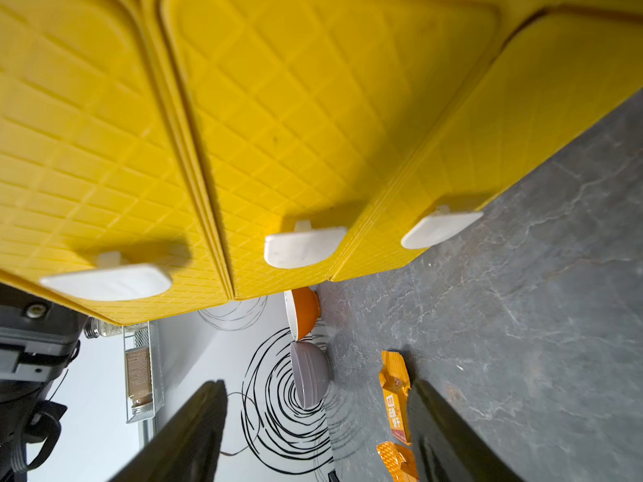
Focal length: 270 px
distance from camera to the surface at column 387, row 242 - 16.2 cm
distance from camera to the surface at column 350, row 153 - 8.3 cm
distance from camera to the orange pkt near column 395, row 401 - 26.1 cm
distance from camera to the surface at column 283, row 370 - 69.5 cm
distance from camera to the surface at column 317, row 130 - 7.1 cm
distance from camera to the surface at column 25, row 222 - 7.3 cm
